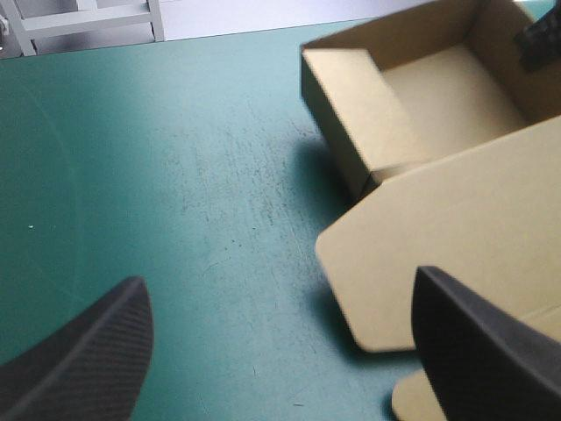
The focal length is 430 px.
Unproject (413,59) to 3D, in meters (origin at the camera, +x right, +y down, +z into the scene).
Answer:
(0.188, -0.179, 0.602)

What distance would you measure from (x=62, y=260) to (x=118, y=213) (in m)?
0.08

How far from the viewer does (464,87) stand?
58.1 centimetres

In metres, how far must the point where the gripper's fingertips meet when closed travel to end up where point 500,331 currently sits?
0.06

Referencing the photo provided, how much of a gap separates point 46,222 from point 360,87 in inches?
15.99

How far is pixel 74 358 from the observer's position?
78 mm

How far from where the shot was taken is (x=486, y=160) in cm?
41.1

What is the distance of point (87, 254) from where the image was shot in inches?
19.51

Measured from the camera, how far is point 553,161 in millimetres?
406

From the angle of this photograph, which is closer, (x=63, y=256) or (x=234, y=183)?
(x=63, y=256)

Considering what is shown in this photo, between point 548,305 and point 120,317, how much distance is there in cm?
39.2

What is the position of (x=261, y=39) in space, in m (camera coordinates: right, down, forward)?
(-0.027, -0.267, 0.778)

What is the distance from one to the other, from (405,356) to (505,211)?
17.4 cm

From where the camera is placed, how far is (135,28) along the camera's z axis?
7.284 feet

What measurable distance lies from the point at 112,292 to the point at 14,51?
2370mm

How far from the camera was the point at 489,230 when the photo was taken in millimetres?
397

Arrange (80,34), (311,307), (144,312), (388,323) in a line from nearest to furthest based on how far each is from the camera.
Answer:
(144,312) → (388,323) → (311,307) → (80,34)

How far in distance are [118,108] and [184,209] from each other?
0.22m

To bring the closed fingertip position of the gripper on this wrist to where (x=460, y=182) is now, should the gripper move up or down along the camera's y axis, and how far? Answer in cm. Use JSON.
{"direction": "up", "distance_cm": 3.7}

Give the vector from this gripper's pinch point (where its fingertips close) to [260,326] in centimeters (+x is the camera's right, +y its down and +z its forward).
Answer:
(-1.9, 11.3, 33.4)

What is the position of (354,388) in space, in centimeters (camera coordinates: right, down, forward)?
(7.5, 19.3, 42.2)

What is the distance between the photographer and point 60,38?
2.14 meters

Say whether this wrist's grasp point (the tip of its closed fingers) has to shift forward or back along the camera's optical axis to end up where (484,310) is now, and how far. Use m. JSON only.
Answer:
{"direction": "back", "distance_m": 0.027}

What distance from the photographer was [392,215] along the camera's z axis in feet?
1.36

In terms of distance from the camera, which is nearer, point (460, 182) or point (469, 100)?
point (460, 182)

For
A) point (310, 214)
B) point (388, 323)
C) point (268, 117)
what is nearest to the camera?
point (388, 323)

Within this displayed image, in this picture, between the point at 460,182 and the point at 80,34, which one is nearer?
the point at 460,182
